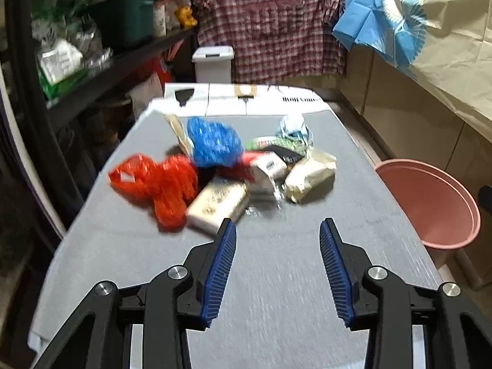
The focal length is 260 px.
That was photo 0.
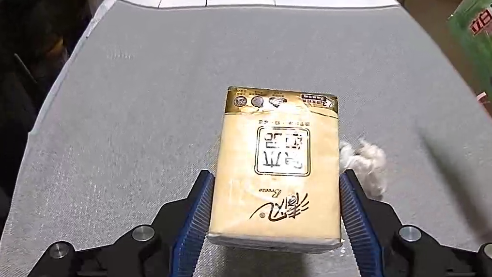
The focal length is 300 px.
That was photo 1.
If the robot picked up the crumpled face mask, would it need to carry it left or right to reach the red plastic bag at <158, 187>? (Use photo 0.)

left

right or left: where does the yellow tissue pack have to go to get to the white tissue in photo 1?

right

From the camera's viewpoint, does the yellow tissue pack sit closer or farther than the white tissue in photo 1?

closer

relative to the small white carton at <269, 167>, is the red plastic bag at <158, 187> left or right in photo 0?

left

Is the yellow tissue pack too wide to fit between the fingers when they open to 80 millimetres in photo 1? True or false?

false

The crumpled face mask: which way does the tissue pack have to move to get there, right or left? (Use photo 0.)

right

